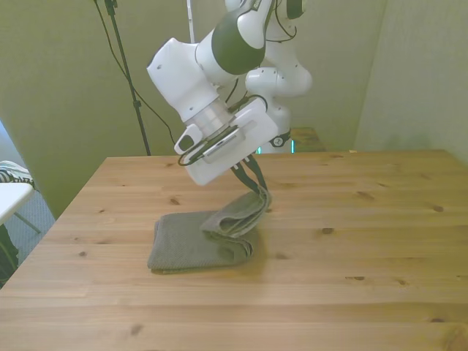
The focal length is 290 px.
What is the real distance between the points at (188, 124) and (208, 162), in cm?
8.7
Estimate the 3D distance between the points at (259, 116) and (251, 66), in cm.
9.2
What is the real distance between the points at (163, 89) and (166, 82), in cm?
1.6
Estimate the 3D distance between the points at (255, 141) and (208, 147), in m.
0.09
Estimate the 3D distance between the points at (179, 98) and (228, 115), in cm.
9.5
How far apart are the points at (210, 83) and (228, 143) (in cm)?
12.1
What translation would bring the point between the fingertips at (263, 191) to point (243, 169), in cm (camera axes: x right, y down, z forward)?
-4.4, -4.7, -2.8
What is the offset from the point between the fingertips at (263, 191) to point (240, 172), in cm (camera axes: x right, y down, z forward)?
-5.0, -4.1, -2.9
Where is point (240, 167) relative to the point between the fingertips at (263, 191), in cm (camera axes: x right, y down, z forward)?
-5.1, -5.1, -3.3
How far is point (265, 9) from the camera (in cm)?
55.4
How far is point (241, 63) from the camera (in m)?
0.49
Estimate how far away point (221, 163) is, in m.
0.58
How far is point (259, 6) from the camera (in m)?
0.54
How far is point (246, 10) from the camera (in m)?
0.51
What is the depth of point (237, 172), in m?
0.60
